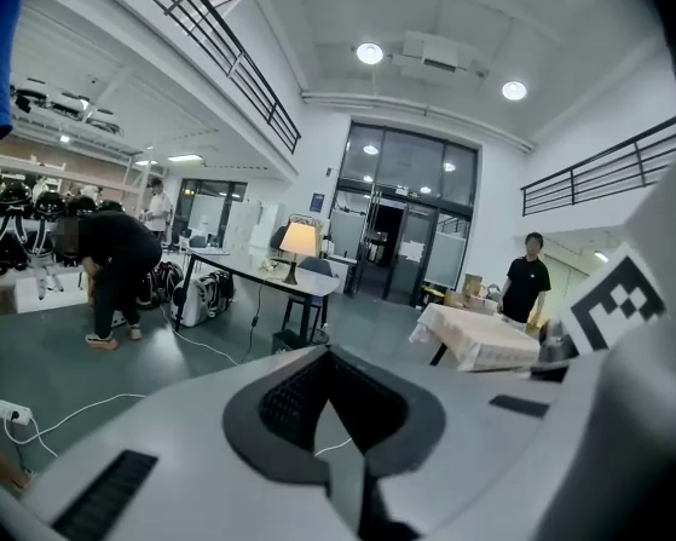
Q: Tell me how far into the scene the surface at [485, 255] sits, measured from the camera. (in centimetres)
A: Roughly 369.6 centimetres.
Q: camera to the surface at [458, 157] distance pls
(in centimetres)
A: Roughly 387.5 centimetres.
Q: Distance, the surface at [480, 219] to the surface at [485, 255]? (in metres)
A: Roughly 0.852 metres.
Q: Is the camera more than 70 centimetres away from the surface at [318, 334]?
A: Yes.
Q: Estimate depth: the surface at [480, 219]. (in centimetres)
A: Roughly 364.9 centimetres.
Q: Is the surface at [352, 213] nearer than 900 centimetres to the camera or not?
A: Yes.
